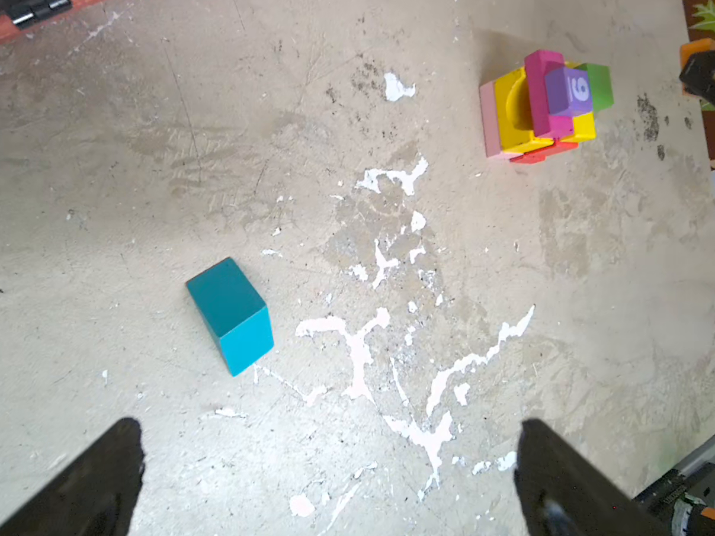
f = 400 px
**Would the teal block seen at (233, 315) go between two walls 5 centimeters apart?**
yes

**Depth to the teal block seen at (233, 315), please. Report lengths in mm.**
around 211 millimeters

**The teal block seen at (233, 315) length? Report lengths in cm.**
around 5.7 centimeters

